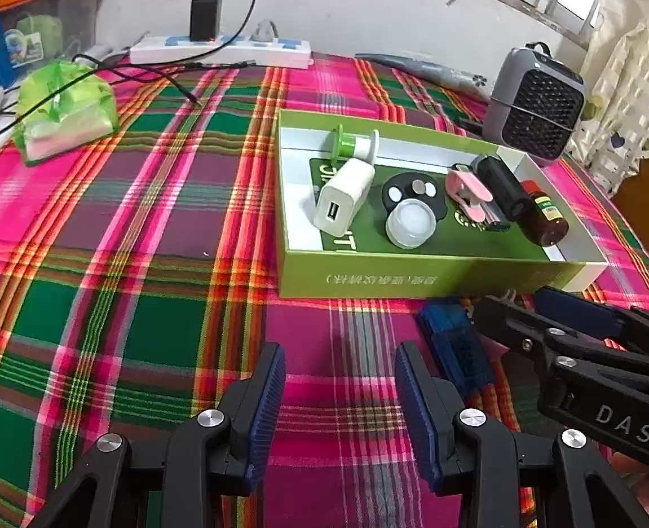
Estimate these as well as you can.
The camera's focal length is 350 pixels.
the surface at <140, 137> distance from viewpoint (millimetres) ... 248
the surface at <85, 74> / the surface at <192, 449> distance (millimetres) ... 304
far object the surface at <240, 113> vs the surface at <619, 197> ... surface at <619, 197>
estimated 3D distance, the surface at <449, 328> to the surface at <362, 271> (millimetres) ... 52
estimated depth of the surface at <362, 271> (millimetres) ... 162
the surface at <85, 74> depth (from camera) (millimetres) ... 211
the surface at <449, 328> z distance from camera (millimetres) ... 162
